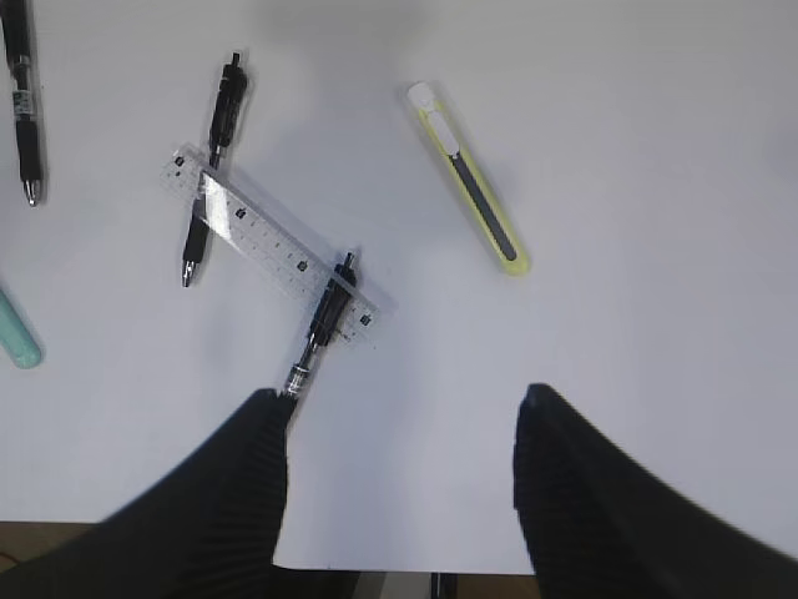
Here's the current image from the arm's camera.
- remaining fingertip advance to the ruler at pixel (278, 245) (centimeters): 24
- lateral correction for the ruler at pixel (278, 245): left
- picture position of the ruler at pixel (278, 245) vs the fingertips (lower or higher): higher
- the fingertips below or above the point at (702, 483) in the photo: above
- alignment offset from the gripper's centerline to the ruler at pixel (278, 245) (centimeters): left by 7 / down by 6
